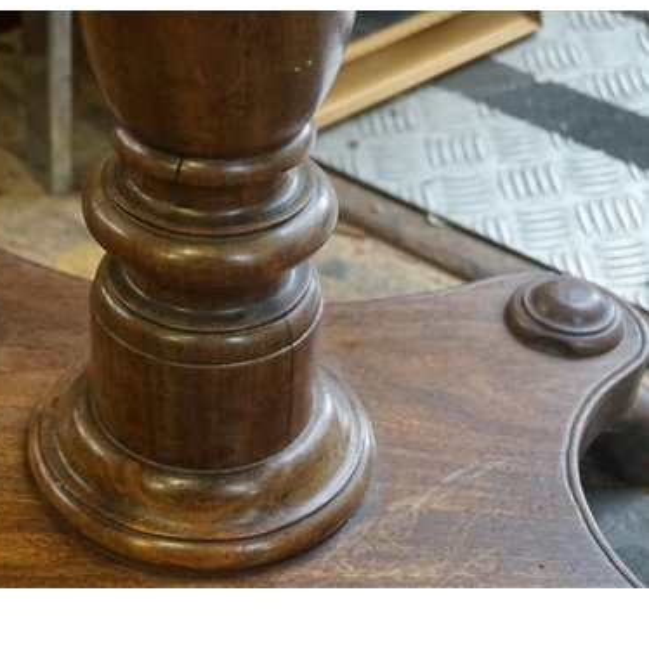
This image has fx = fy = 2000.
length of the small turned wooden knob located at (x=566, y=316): 8.0 centimeters
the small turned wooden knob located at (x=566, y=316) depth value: 134.7 centimeters
